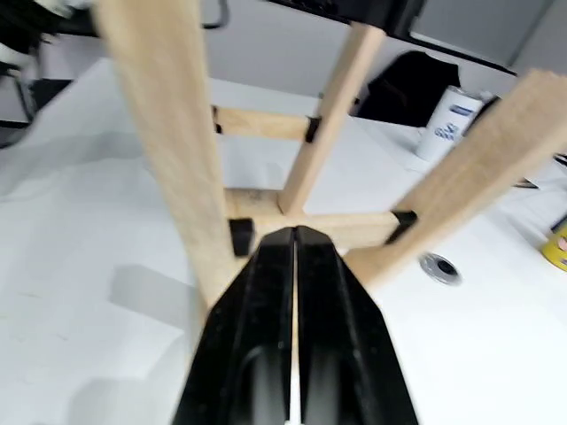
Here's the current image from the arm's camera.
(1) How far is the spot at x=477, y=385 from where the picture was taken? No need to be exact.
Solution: Roughly 10 in.
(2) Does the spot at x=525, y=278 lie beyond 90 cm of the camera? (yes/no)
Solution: No.
